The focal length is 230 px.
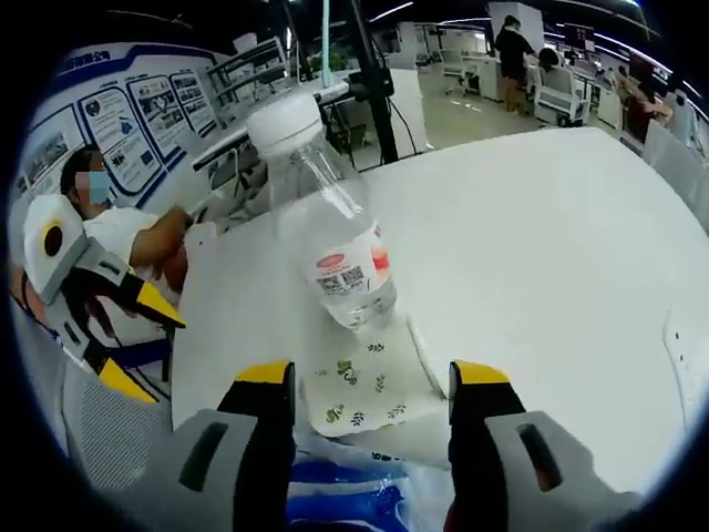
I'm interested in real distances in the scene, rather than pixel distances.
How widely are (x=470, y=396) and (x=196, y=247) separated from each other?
0.677 m

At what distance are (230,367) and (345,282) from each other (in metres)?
0.174

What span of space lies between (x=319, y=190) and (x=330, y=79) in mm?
255

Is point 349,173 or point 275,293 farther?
point 275,293

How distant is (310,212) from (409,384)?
0.092m

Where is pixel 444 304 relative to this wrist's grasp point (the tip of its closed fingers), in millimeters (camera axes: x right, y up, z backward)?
(57, 17, -65)

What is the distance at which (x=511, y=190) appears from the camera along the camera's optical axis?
26.6cm

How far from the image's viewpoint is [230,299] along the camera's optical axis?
0.824ft

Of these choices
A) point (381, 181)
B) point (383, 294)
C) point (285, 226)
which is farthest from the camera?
point (381, 181)

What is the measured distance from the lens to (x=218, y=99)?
9.759ft

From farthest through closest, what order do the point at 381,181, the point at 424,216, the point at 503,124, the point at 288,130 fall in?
the point at 503,124
the point at 381,181
the point at 424,216
the point at 288,130

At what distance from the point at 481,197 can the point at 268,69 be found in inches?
198.54

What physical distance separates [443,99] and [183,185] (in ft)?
12.900

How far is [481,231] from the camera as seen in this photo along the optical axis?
0.234 m

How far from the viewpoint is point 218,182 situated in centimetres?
153.2

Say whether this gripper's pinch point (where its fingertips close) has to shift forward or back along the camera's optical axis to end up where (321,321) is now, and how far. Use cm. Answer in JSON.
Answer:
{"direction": "forward", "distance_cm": 8.1}

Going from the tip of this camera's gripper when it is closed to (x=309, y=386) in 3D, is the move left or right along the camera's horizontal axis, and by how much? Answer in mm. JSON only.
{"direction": "left", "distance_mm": 45}

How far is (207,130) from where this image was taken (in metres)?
2.716

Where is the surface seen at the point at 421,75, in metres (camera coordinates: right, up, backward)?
(1.129, 3.715, -3.543)

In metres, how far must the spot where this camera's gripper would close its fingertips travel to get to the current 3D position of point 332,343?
0.078

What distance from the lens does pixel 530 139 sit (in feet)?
1.159

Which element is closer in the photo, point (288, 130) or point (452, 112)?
point (288, 130)

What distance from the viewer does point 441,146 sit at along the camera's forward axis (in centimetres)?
189.4

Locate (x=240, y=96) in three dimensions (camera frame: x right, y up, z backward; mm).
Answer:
(-2434, 3182, -3253)

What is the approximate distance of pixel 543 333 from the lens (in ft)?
0.491

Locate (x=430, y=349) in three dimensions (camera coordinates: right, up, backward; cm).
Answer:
(5.1, -7.1, -17.1)

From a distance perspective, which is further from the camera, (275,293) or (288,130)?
(275,293)
